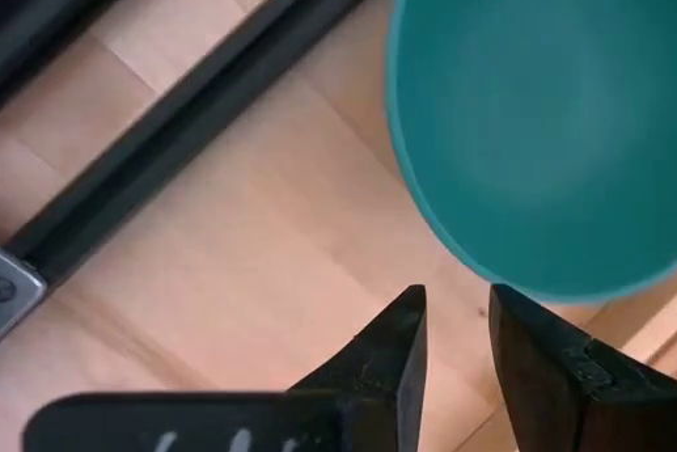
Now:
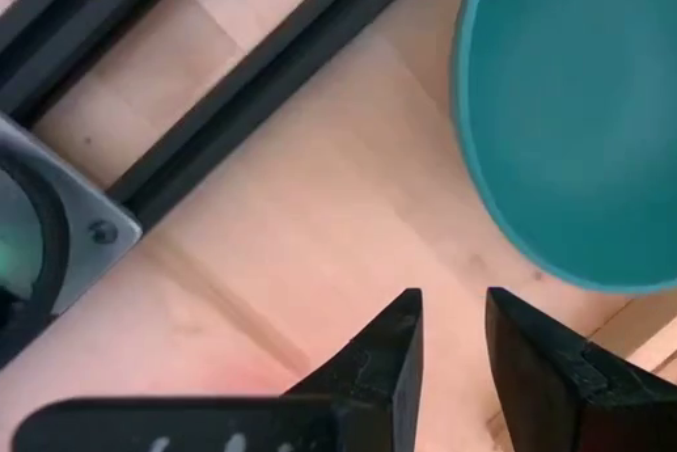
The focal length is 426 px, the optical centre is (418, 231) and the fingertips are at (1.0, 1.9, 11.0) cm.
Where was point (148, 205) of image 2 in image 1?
[55, 257]
